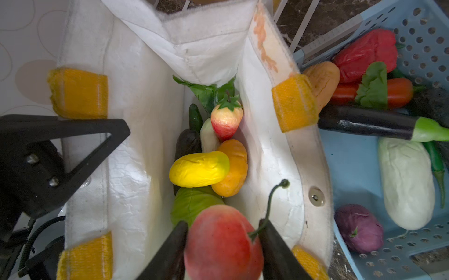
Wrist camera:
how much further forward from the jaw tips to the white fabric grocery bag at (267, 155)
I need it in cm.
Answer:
10
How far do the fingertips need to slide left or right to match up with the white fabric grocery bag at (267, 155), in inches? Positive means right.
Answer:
2
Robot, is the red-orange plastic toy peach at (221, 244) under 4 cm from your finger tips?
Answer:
yes
